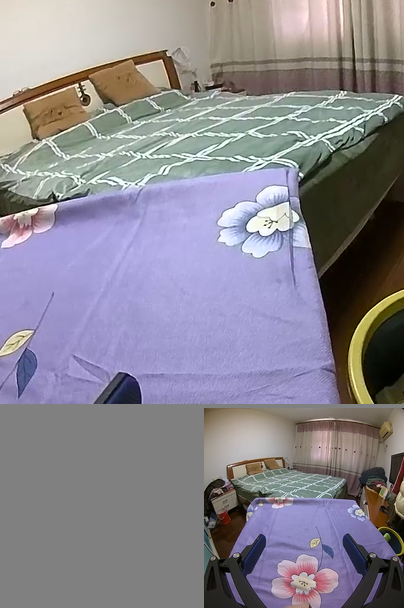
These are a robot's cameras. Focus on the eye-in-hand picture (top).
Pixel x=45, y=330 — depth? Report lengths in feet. 1.1 feet
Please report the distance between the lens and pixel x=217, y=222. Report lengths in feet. 1.5 feet
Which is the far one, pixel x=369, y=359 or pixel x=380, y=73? Pixel x=380, y=73
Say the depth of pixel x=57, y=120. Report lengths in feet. 7.7 feet
